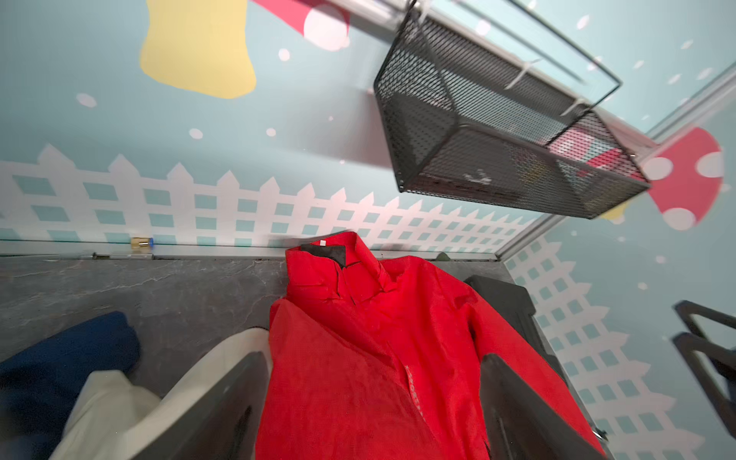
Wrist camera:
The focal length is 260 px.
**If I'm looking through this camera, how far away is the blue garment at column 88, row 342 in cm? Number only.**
29.0

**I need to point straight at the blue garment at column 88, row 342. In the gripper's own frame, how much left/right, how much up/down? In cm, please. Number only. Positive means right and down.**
-31.9, 15.5

